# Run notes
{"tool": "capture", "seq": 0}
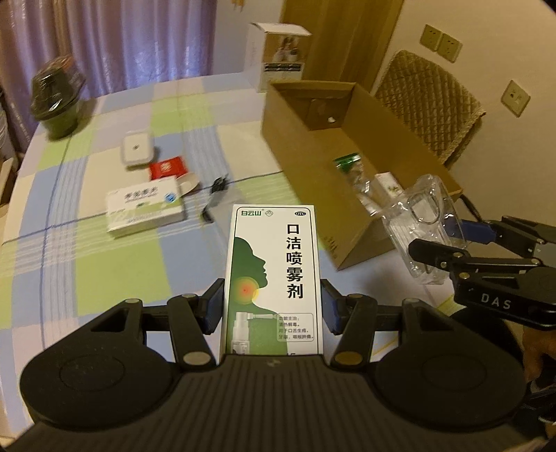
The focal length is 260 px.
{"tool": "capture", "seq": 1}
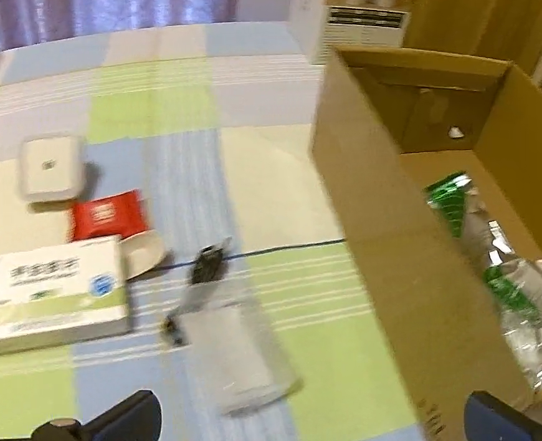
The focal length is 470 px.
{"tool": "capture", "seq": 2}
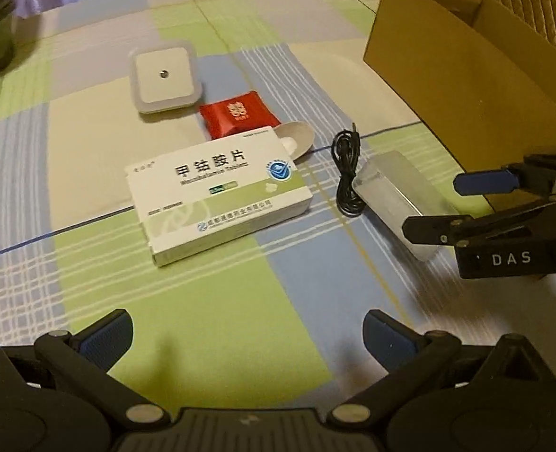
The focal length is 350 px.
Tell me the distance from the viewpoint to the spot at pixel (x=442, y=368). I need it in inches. 3.1 inches
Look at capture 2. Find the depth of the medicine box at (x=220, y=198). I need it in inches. 9.3 inches
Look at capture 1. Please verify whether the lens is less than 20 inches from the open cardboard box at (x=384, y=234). yes
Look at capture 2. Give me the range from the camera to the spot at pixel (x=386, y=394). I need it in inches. 2.7 inches
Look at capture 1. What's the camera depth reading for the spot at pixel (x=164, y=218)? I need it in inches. 16.0 inches
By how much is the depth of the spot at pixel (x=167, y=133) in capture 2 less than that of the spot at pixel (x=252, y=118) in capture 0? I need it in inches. 10.6 inches
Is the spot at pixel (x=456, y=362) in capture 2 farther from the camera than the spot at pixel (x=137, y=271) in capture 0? no
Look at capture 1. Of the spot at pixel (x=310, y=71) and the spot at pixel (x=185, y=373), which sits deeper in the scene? the spot at pixel (x=310, y=71)
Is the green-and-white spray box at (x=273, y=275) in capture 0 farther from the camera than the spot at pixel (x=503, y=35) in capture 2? no
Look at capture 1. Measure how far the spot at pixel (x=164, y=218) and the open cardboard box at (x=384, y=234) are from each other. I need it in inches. 7.7 inches
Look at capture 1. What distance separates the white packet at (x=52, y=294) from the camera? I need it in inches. 12.2 inches
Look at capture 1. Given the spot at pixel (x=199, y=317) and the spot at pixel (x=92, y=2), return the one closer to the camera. the spot at pixel (x=199, y=317)
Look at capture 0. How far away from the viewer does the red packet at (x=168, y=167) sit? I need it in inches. 16.5 inches
